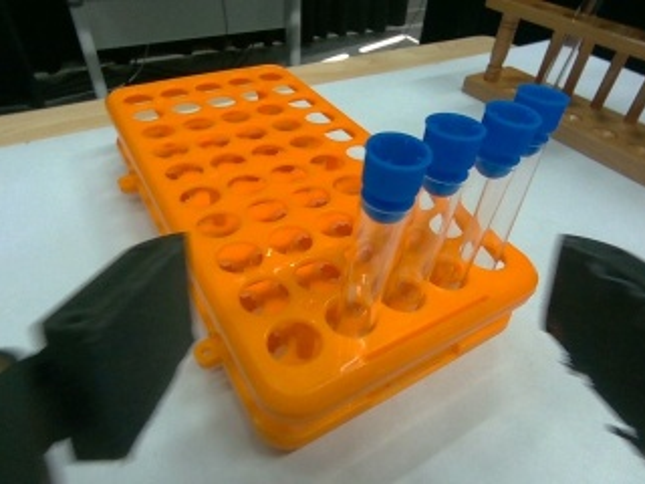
| the smooth matt blue plastic cap seen at <398, 156> - width | 1.5 cm |
| the blue-capped tube seen at <510, 119>-the orange rack closer to camera | the blue-capped tube |
| camera depth of the test tube seen at <454, 134> | 12.2 cm |
| estimated depth of the smooth matt blue plastic cap seen at <398, 156> | 11.2 cm |
| the smooth matt blue plastic cap seen at <398, 156> longest visible dimension | 2.3 cm |
